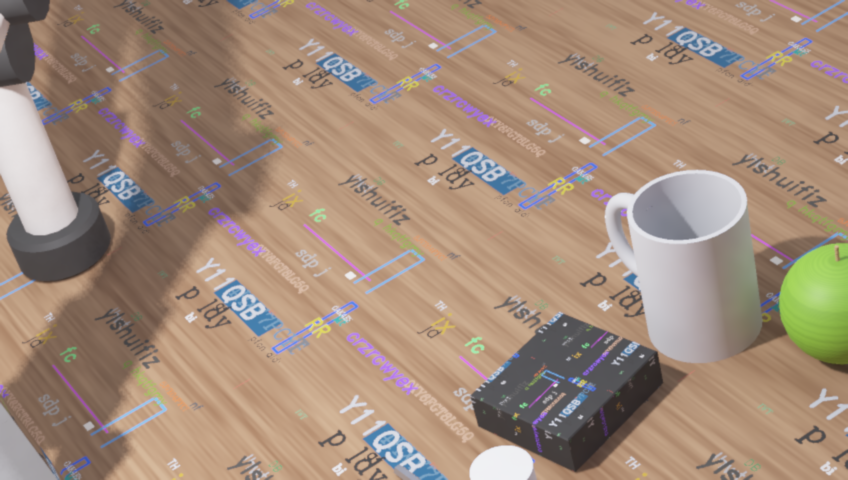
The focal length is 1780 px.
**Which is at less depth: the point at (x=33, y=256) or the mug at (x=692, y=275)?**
mug at (x=692, y=275)

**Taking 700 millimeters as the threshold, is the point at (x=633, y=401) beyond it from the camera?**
yes

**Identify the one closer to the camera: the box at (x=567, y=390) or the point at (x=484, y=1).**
box at (x=567, y=390)

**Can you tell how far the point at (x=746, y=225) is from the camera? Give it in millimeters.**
1048

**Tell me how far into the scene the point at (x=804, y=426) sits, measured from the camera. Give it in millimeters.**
1026

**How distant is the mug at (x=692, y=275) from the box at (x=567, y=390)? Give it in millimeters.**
100

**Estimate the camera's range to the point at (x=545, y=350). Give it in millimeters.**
1084

